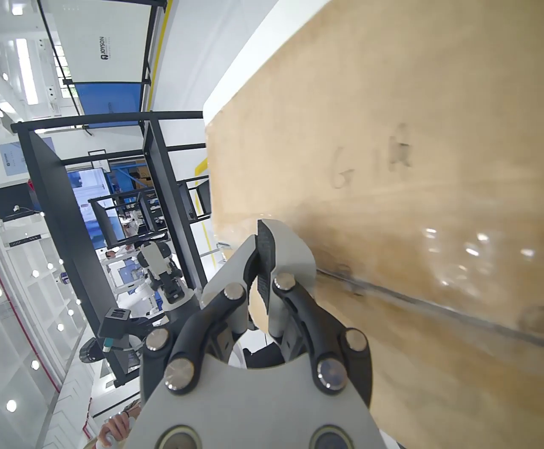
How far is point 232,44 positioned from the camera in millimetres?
1264

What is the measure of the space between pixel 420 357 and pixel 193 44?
2.386m

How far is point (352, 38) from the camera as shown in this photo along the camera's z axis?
7.0cm

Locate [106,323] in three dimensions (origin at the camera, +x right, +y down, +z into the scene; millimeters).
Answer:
(-237, 140, 295)

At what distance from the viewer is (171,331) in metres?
0.072

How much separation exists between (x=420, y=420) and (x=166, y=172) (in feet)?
2.420

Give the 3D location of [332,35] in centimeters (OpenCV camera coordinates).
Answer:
(2.7, -7.8, 7.6)

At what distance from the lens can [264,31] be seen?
108 millimetres

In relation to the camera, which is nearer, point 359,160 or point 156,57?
point 359,160

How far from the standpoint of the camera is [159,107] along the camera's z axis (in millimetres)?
2741

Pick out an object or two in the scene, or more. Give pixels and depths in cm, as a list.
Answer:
- box (382, 148): 7.0 cm

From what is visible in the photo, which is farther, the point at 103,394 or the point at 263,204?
the point at 103,394

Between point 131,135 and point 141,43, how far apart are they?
1.587m

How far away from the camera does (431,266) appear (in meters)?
0.064

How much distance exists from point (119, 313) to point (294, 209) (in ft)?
1.188

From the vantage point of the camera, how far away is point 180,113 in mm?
664

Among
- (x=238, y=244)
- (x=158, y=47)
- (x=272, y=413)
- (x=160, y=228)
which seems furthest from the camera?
(x=158, y=47)

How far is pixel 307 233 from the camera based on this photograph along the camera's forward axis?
0.363ft
